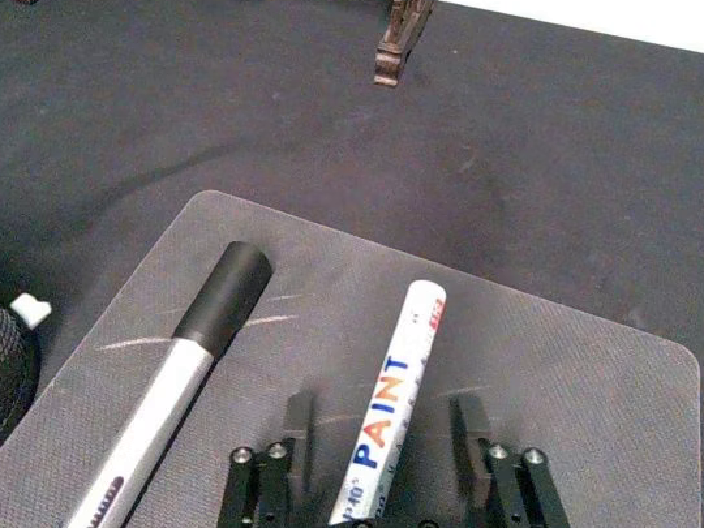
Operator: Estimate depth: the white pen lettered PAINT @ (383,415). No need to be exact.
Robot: I'd say 17cm.
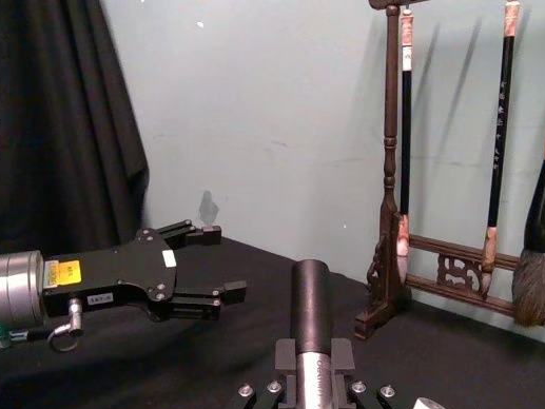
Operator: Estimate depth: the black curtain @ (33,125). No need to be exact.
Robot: I'd say 85cm.
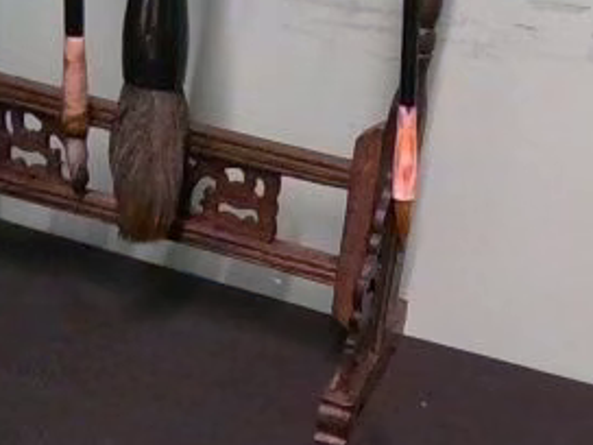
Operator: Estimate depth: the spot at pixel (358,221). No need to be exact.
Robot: I'd say 36cm.
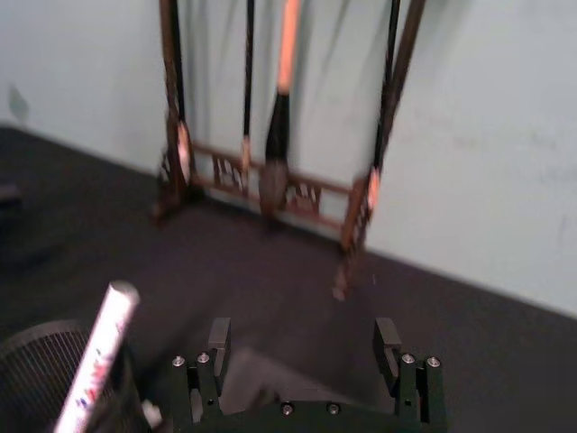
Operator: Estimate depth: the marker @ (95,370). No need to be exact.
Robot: I'd say 20cm.
